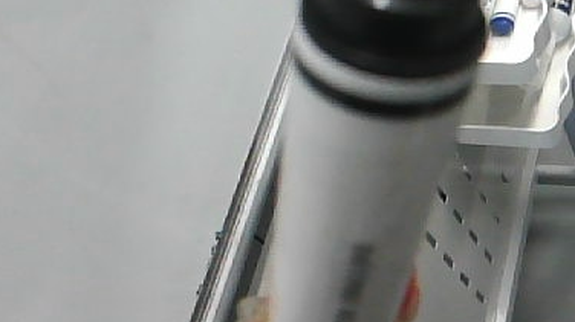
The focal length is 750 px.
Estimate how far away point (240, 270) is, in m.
0.351
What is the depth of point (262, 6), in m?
0.360
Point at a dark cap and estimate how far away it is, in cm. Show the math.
Pixel: (390, 5)
Endpoints: (303, 0), (477, 0)
Apparent size = 477 - 303 = 174 px
Physical size ≈ 1.3 cm
Depth = focal length * physical size / apparent size = 750 * 1.3 / 174 = 5.6 cm
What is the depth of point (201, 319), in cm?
32.8
